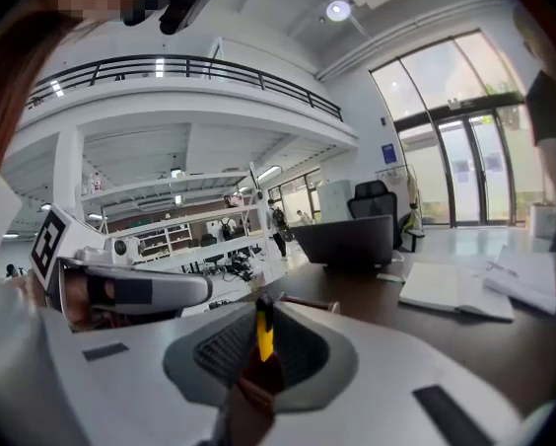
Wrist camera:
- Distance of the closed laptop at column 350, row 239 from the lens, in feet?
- 1.3 ft.
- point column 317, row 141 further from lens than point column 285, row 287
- Yes.
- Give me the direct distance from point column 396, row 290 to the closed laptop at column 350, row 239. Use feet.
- 0.6 ft.
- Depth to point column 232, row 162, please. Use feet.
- 11.6 ft.
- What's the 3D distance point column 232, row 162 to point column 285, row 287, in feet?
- 12.2 ft.
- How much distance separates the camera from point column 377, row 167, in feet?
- 10.7 ft.
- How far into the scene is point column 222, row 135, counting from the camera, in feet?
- 7.5 ft.
